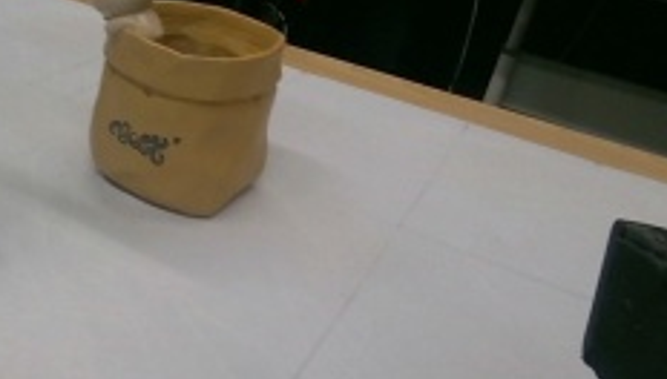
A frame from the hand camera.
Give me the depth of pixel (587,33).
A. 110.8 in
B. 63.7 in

B

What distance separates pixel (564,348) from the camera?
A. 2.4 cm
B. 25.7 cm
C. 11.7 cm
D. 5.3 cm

B

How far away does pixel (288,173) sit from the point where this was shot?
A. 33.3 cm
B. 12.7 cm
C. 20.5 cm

A

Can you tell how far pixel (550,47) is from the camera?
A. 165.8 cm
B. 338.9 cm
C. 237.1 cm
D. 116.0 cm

A

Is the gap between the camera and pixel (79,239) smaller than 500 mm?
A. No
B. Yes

B

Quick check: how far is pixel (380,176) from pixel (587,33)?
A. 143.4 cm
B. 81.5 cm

A

